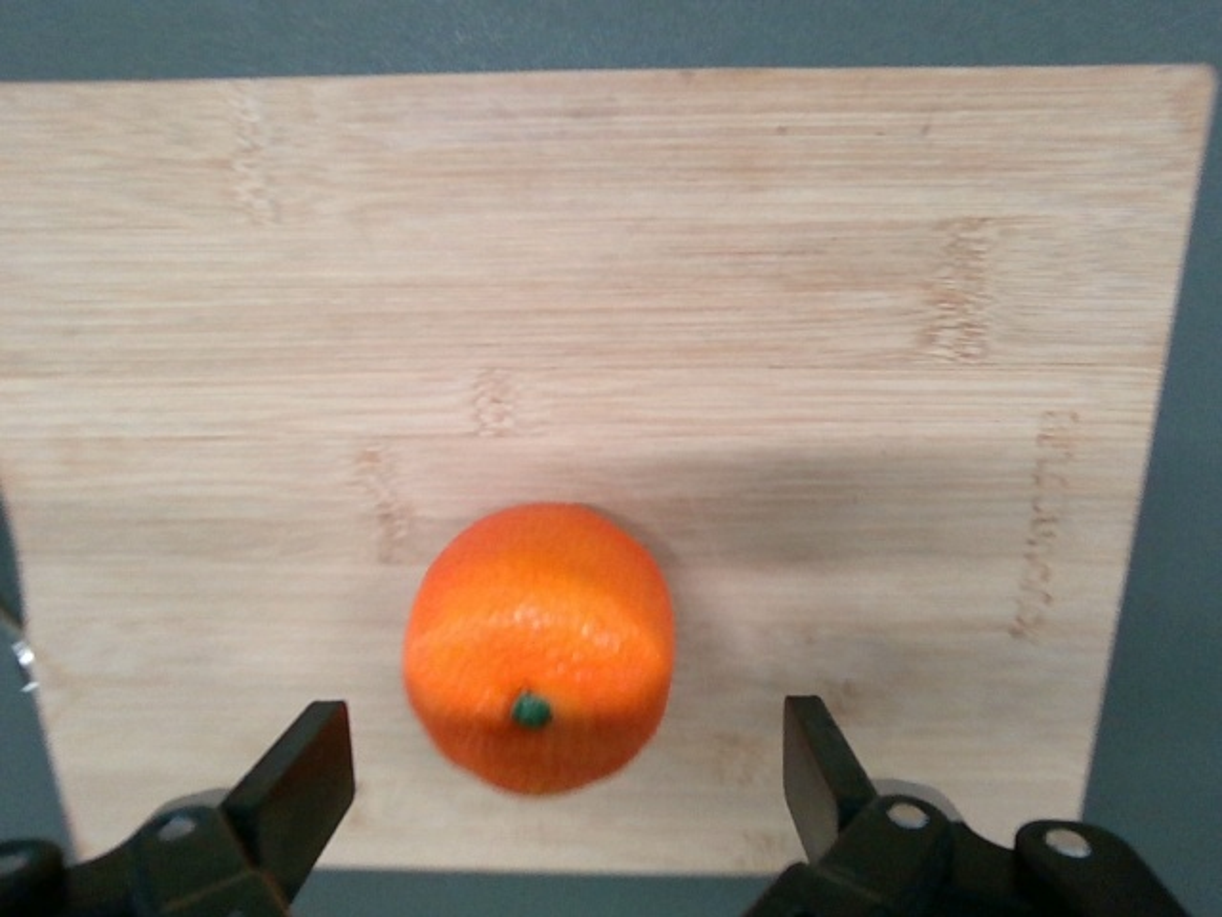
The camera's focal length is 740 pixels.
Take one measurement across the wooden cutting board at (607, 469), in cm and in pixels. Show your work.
True span ≈ 23.6 cm
Opposite edges: (604, 74), (611, 871)
Span in the image = √((611 - 604)² + (871 - 74)²) = 797 px
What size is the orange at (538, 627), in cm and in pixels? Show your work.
True span ≈ 7.1 cm
Opposite edges: (538, 505), (538, 793)
Span in the image = 793 - 505 = 288 px
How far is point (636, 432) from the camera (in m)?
0.203
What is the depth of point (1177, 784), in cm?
23.8
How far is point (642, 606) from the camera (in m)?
0.174
